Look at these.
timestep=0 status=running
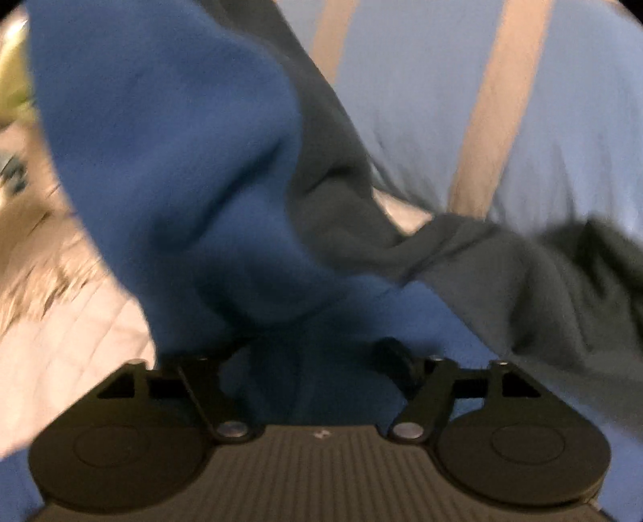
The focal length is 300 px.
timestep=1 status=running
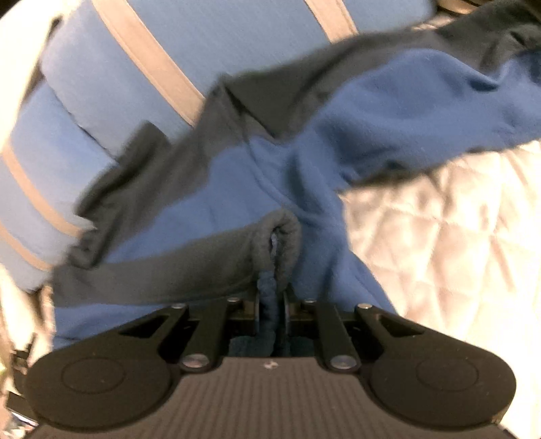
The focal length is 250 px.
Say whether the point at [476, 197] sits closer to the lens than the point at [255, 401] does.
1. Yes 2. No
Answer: 2
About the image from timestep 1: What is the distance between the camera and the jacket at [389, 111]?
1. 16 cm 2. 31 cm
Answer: 1
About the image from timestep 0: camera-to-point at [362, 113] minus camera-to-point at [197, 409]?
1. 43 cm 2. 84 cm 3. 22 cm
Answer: 3
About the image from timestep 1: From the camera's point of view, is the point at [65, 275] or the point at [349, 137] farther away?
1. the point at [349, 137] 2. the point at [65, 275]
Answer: 2
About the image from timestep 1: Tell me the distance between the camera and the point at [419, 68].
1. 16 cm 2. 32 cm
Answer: 1
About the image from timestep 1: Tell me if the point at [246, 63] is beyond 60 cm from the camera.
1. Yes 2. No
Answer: 2
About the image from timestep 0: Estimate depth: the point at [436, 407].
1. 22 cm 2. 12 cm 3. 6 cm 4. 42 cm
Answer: 3
